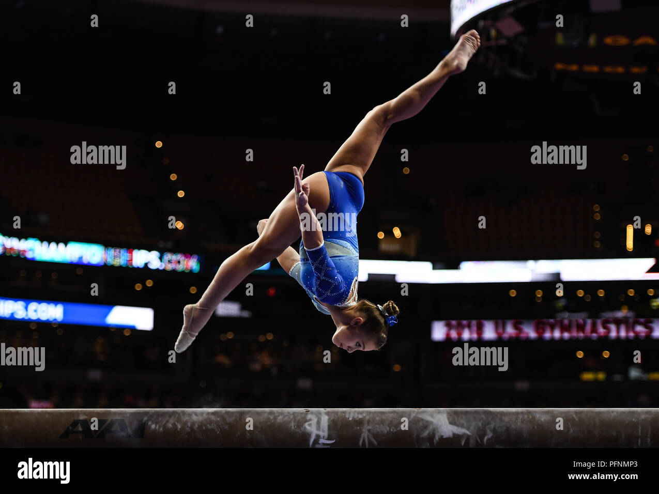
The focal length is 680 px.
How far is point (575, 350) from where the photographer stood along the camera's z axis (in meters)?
14.4

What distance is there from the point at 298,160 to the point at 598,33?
899 cm

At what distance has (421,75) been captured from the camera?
46.7ft

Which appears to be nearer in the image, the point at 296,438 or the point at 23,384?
the point at 296,438

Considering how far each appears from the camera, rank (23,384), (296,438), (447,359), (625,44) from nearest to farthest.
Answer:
1. (296,438)
2. (625,44)
3. (23,384)
4. (447,359)

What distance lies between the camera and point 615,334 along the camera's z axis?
46.0 feet

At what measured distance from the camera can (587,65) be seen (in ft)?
31.0

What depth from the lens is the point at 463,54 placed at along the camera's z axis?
4108 millimetres

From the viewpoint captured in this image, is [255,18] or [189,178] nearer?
[255,18]

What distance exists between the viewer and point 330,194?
379 cm

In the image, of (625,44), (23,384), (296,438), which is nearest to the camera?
(296,438)

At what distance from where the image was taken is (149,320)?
13.8 m

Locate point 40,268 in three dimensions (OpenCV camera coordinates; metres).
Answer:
(-5.25, 0.40, 12.36)

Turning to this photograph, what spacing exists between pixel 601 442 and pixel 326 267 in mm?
1811

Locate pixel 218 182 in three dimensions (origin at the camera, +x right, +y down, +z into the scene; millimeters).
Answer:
(-2580, -1501, 15923)

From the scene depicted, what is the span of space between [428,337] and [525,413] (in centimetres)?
1135

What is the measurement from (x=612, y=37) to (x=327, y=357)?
5.19 m

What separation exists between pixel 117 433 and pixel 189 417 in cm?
40

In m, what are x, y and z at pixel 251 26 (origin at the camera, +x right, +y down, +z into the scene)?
(-1.51, -4.25, 13.18)

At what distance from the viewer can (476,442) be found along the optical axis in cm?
376

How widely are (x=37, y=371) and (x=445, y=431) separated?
11.2m

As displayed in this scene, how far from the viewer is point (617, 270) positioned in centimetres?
1374

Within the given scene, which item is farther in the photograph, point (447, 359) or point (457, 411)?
point (447, 359)
